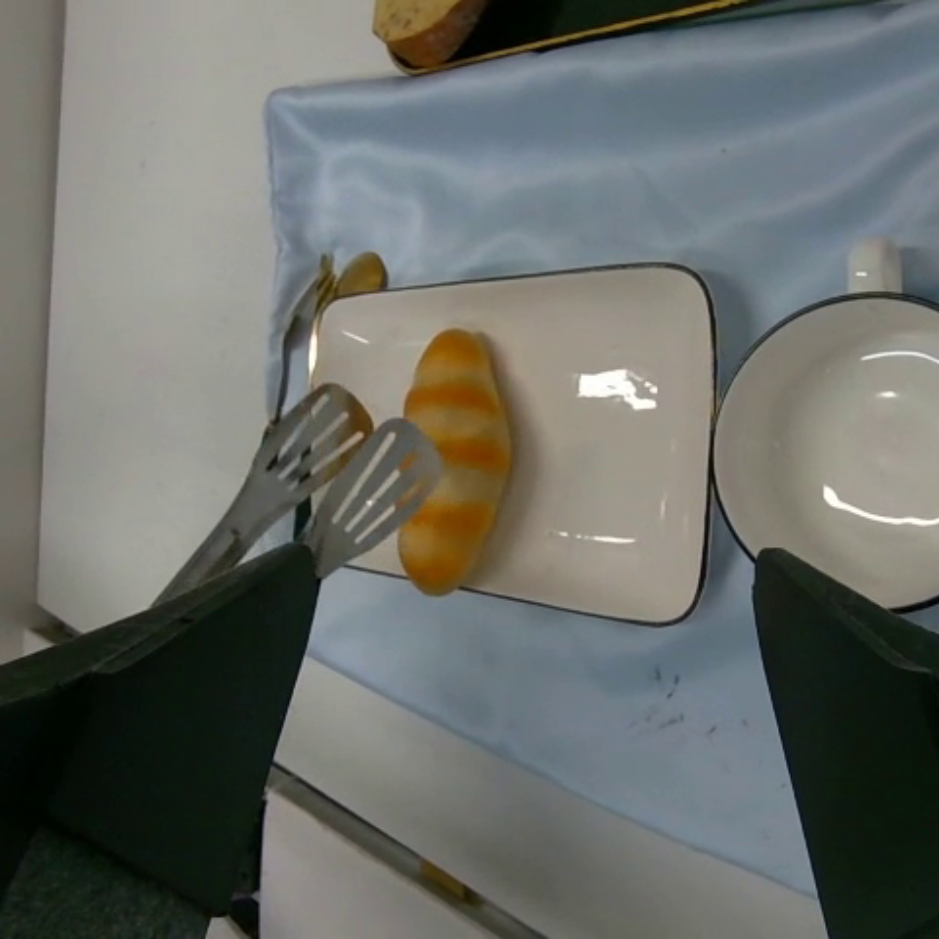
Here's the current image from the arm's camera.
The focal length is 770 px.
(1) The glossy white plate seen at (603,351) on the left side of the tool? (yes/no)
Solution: No.
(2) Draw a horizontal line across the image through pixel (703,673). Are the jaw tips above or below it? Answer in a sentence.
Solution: The jaw tips appear above pixel (703,673) in the image.
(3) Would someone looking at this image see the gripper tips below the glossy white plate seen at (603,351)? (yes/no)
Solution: Yes.
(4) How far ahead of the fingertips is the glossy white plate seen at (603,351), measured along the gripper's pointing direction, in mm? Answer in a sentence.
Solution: To be level with the glossy white plate seen at (603,351), the gripper must still advance 182 mm.
